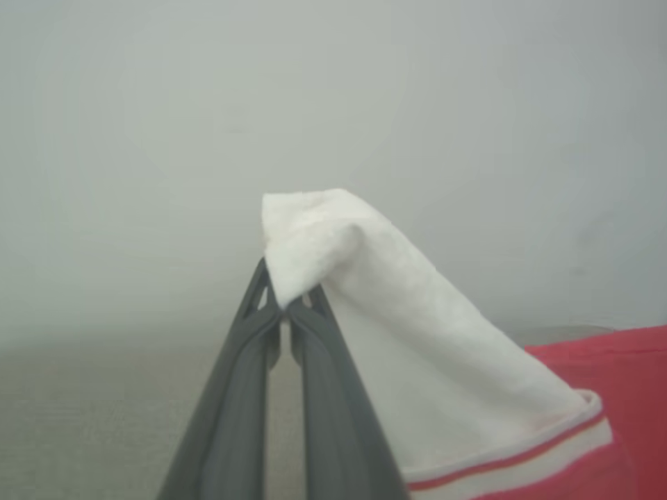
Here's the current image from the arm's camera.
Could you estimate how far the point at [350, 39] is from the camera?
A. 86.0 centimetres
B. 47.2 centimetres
B

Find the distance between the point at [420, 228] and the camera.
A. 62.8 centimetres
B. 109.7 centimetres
A

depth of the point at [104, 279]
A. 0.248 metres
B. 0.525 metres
B

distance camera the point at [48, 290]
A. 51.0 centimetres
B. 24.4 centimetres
A

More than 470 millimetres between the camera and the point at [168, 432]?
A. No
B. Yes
A

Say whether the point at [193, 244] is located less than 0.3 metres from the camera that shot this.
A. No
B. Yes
A

